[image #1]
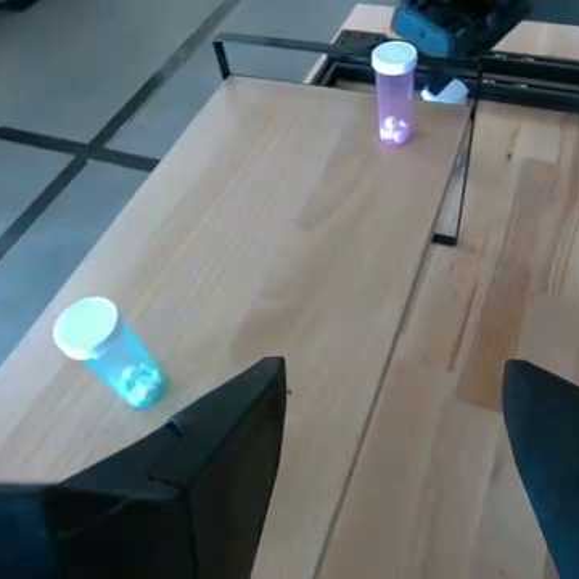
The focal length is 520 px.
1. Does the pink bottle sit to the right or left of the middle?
right
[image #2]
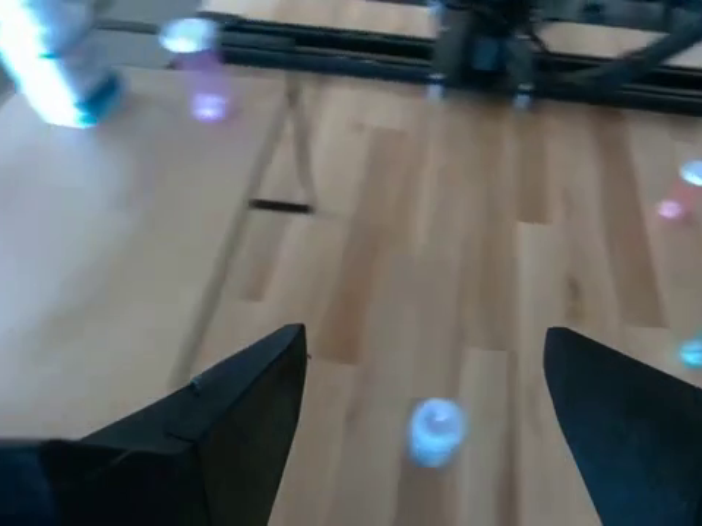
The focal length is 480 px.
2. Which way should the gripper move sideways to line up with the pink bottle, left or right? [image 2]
right
